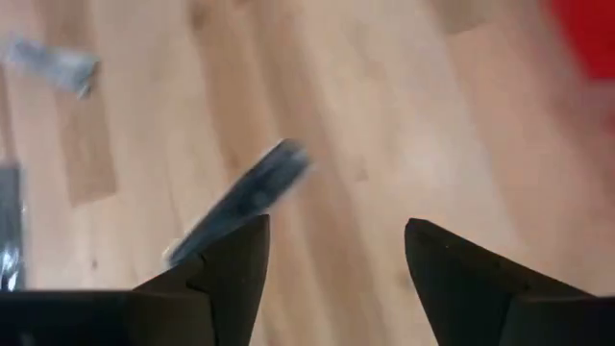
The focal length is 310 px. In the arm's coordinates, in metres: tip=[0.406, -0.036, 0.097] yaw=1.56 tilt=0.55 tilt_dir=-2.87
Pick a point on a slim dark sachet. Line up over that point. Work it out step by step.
Slim dark sachet: pixel (240, 201)
Where the gripper would land: (350, 226)
Gap right in the image ≈ -0.079 m
Gap up in the image ≈ 0.018 m
Image right, in the arm's axes = (cos(yaw), sin(yaw)) = (cos(1.56), sin(1.56)) = (0.011, 1.000)
Image up, in the arm's axes = (-sin(yaw), cos(yaw)) = (-1.000, 0.011)
Move = gap right × image right + gap up × image up = -0.079 × (0.011, 1.000) + 0.018 × (-1.000, 0.011) = (-0.019, -0.079) m
New position = tip + move = (0.406, -0.036) + (-0.019, -0.079) = (0.387, -0.115) m
Length of the move = √((-0.019)² + (-0.079)²) = 0.081 m
Already lined up (within 0.02 m)? 0.081 ≥ 0.02, so no
